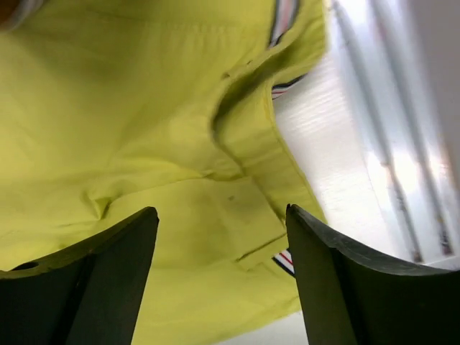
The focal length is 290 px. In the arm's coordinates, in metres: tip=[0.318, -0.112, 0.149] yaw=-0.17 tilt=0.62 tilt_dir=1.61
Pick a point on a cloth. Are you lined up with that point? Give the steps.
Cloth: pixel (136, 107)
Going straight down, the gripper lands at: (243, 163)
Offset right in the picture ≈ -0.099 m
Offset up in the picture ≈ 0.049 m
Picture right, in the arm's axes = (cos(yaw), sin(yaw)) = (cos(-0.17), sin(-0.17)) = (0.986, -0.169)
Picture up, in the arm's axes = (-sin(yaw), cos(yaw)) = (0.169, 0.986)
Move = offset right × picture right + offset up × picture up = -0.099 × (0.986, -0.169) + 0.049 × (0.169, 0.986) = (-0.089, 0.065) m
New position = tip + move = (0.318, -0.112) + (-0.089, 0.065) = (0.229, -0.047) m
Length of the move = √((-0.089)² + 0.065²) = 0.110 m
Lined up (within 0.02 m)? 0.110 ≥ 0.02, so no
